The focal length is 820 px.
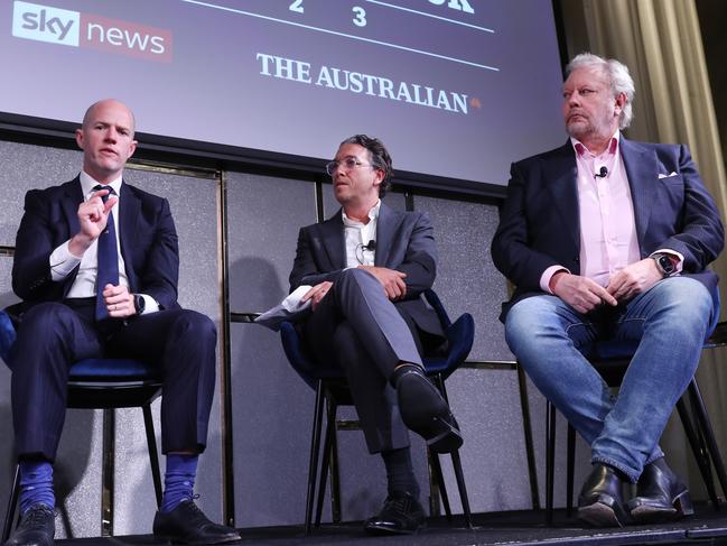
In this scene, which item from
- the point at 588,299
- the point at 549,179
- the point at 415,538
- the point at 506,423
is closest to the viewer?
the point at 415,538

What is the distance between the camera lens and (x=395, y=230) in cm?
266

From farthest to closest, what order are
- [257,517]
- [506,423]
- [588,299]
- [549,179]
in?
[506,423], [257,517], [549,179], [588,299]

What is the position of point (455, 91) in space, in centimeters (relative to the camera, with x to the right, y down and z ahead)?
(40, -79, 356)

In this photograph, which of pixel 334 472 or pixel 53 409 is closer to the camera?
pixel 53 409

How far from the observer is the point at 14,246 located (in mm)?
2707

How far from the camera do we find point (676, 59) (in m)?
3.63

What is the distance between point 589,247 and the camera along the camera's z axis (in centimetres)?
231

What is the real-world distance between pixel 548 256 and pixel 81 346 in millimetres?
1270

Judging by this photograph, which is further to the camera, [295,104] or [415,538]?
[295,104]

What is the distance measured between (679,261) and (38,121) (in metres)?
2.04

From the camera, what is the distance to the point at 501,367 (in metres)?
3.51

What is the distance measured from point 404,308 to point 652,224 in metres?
0.73

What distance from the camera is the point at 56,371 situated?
185cm

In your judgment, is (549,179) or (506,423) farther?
(506,423)

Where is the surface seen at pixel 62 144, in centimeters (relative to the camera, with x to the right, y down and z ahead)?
(-105, -45, 284)

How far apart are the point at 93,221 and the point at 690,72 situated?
2.76 metres

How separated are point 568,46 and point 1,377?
2.96m

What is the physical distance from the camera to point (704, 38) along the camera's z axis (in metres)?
4.18

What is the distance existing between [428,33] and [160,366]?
2.11 metres

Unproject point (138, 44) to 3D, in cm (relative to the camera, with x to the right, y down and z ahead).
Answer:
(-81, -82, 294)

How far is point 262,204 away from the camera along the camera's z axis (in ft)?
10.4

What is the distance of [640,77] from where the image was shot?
368 centimetres
